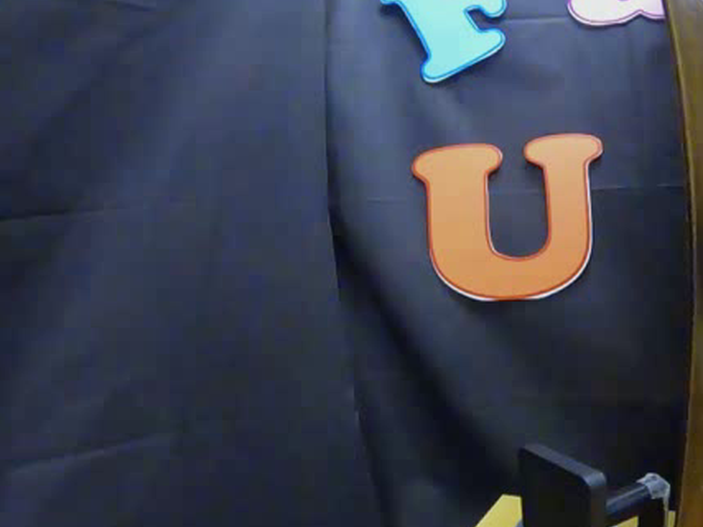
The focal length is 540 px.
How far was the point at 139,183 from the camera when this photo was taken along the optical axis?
667 mm

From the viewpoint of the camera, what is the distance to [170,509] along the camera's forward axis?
627mm

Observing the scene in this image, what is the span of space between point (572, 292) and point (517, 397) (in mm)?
212

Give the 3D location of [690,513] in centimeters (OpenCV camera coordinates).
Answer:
(20.3, 17.4, 24.0)

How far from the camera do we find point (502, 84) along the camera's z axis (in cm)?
79.7

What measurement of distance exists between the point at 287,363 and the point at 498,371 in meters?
0.331

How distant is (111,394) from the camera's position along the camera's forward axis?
61.6 centimetres

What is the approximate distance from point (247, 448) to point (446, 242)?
18.28 inches

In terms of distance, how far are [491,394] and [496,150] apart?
446mm

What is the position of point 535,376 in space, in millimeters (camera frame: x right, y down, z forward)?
(285, 199, 765)

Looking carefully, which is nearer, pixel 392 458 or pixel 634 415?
pixel 634 415

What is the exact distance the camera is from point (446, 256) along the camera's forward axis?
0.823 m

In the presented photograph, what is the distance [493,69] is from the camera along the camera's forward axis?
806mm

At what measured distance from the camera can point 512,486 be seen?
0.786 meters

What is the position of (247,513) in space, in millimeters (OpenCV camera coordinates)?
(-175, 395, 684)

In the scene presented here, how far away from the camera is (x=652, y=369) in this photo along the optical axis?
678 millimetres

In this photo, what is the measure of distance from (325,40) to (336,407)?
701 millimetres

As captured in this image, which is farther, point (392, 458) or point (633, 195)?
point (392, 458)

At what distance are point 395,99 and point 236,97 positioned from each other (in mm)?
268

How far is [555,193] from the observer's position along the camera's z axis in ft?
2.463
